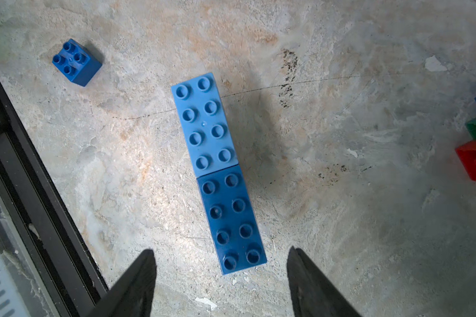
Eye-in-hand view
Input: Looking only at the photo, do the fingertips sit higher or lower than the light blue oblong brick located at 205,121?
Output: lower
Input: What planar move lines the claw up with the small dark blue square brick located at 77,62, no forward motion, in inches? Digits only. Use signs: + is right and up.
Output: [-5.6, 2.1]
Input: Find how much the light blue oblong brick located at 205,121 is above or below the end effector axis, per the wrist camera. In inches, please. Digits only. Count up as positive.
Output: 1.2
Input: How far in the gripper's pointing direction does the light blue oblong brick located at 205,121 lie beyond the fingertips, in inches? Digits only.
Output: 3.0
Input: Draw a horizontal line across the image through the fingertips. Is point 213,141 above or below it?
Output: above
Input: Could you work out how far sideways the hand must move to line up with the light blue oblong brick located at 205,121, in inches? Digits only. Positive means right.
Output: -0.3
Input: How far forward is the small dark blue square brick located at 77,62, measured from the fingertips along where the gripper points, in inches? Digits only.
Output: 6.5
